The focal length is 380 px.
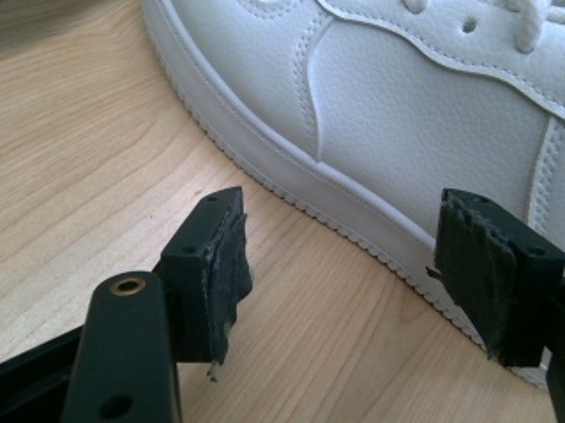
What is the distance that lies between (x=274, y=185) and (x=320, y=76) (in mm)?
49

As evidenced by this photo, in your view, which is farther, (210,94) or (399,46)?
(210,94)

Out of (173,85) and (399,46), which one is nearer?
(399,46)

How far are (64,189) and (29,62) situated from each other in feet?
0.19

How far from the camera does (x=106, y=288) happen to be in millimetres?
69

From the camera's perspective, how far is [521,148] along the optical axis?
97mm

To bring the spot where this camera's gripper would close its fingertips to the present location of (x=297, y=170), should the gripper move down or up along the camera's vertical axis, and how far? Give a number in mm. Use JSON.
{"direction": "up", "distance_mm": 23}

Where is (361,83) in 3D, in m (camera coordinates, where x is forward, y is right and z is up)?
(0.119, 0.025, 0.040)

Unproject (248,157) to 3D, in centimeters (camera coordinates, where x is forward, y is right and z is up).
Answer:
(15.4, -1.3, 2.1)

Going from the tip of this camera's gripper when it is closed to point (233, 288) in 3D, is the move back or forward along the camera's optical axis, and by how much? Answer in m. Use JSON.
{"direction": "back", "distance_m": 0.023}

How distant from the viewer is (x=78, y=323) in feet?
0.41

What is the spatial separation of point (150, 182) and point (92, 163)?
2.2 centimetres

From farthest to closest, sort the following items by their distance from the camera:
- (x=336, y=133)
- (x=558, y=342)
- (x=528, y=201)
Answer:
(x=336, y=133) → (x=528, y=201) → (x=558, y=342)

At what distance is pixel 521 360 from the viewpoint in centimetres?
7.5

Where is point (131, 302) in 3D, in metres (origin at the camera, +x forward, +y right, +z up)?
(0.065, -0.025, -0.015)

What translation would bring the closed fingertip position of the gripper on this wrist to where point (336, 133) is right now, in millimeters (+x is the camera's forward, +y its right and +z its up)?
(14, 2, 34)

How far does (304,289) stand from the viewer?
0.483 ft

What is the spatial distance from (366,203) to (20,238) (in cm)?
11.7

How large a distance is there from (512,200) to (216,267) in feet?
0.28

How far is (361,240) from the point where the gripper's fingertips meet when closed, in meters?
0.04

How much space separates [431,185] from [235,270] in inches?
2.64

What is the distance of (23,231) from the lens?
0.13m

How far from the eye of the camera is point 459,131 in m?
0.11

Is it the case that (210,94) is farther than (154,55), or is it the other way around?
(154,55)

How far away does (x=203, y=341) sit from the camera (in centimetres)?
7.4

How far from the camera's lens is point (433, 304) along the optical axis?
0.16 metres

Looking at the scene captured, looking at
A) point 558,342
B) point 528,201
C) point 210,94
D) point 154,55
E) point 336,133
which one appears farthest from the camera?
point 154,55
